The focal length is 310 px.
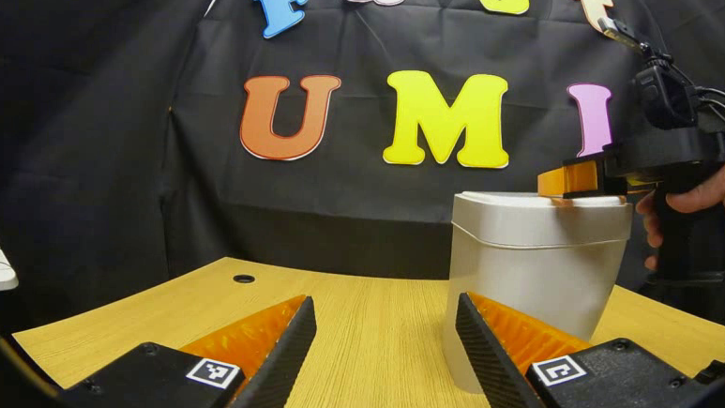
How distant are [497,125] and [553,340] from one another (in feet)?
2.432

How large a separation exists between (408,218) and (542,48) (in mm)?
700

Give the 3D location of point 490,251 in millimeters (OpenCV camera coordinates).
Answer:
(111, 51, 246)

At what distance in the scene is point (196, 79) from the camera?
0.749 meters

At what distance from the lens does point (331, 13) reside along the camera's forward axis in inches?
29.67

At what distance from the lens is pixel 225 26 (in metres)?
0.767

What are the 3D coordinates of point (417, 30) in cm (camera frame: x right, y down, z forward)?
(15.2, -56.9, 72.3)

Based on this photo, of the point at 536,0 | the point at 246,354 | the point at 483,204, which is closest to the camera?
the point at 246,354

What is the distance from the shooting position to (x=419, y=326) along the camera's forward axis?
48.4 cm

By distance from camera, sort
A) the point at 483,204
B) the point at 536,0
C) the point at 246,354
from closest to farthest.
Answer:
the point at 246,354 < the point at 483,204 < the point at 536,0

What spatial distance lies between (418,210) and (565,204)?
53.2cm

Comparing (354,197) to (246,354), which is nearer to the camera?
(246,354)

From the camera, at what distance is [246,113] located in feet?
2.592

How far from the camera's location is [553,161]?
67.6cm

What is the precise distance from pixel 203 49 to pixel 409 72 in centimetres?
67.1

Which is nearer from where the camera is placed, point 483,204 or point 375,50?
point 483,204

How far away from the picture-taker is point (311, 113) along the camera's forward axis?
2.548ft

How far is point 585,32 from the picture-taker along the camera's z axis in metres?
0.602

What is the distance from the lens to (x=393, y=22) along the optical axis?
0.729 m

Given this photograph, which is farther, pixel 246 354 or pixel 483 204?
pixel 483 204

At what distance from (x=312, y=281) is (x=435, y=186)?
404mm

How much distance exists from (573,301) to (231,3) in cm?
126.3

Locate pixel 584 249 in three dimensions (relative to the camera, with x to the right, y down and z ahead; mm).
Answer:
(204, 56, 221)
